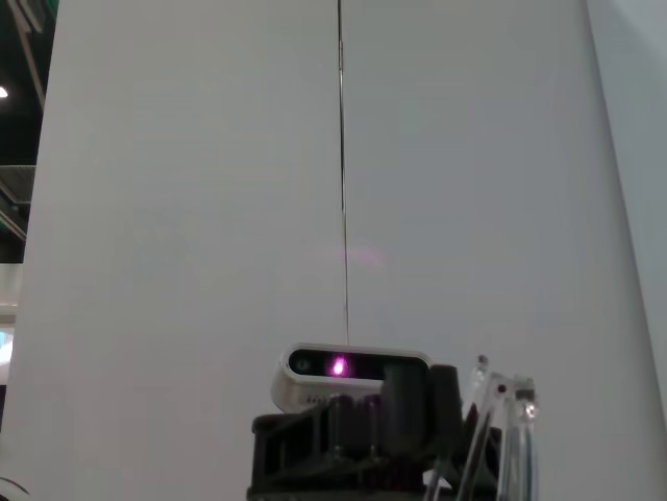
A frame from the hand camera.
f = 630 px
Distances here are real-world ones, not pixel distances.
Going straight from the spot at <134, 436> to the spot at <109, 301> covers 16.3 cm.
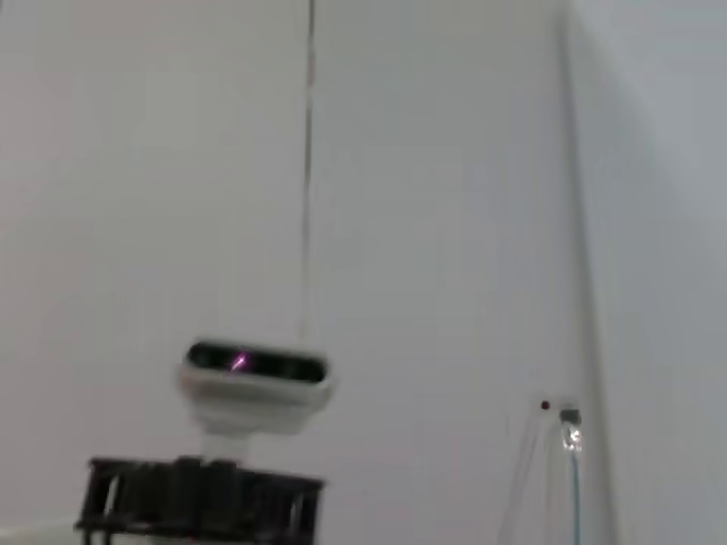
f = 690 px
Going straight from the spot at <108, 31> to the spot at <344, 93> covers 30.0 cm.
